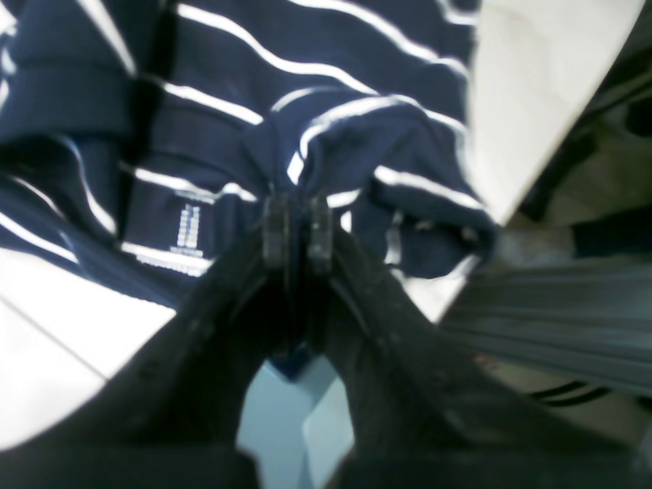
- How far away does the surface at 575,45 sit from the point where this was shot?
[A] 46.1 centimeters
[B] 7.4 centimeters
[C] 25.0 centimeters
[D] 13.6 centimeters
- C
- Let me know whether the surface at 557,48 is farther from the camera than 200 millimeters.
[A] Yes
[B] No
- A
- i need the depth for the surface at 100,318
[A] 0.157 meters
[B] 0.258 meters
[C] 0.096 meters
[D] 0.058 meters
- A
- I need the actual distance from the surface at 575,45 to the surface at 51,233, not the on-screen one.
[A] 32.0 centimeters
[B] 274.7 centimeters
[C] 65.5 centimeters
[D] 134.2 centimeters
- A
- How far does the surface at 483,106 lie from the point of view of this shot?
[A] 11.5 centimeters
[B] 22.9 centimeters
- B
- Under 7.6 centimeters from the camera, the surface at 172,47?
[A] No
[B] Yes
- A
